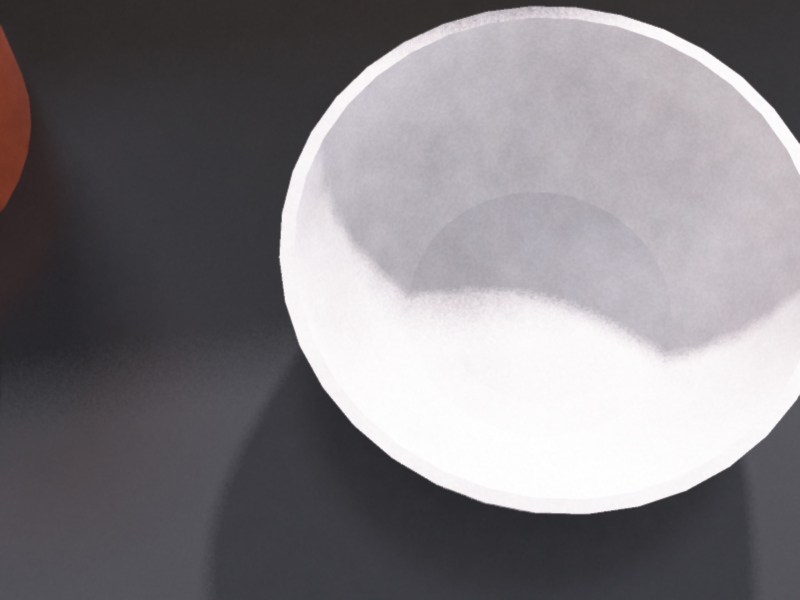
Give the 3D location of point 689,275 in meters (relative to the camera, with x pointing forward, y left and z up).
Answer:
(0.351, -0.068, 0.006)

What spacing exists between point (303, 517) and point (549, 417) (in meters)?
0.060

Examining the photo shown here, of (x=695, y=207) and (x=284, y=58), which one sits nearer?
(x=695, y=207)

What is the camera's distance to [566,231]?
360 mm

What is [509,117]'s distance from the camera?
1.168 ft

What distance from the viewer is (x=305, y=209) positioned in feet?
1.059

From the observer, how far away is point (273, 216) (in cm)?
36.6

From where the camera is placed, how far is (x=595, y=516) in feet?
1.109

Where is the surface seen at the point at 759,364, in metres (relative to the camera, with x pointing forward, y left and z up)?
(0.325, -0.078, -0.014)

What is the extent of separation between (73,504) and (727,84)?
0.174 metres

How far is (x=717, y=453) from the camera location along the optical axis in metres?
0.302

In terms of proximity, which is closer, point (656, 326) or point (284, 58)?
point (656, 326)

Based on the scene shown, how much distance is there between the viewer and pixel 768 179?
33.3 centimetres

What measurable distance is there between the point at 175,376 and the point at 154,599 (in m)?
0.052

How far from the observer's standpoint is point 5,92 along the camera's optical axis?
0.350m

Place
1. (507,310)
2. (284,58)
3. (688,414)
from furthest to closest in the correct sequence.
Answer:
(284,58) → (507,310) → (688,414)

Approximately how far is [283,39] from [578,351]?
0.112 meters

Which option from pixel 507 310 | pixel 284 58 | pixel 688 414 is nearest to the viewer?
pixel 688 414

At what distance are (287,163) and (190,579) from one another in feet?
0.344

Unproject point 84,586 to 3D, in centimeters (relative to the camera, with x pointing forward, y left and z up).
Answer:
(33.1, 7.0, -6.3)

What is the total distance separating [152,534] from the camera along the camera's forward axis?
0.336m

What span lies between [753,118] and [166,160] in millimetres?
142
